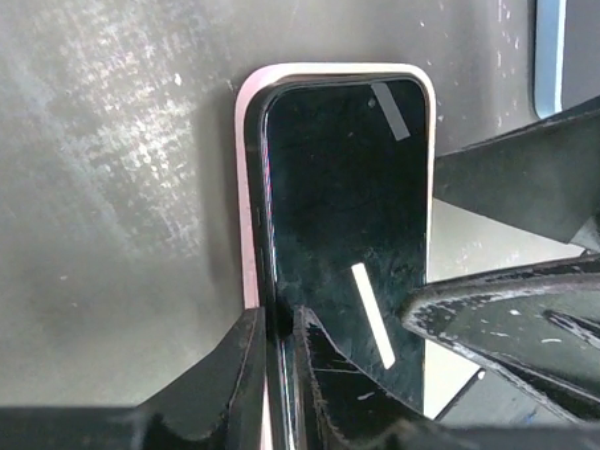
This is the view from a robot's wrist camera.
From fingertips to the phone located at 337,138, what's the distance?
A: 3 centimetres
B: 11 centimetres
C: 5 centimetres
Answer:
C
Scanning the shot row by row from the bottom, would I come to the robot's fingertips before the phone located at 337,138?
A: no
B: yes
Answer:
B
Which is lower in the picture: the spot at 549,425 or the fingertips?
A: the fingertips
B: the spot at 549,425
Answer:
B
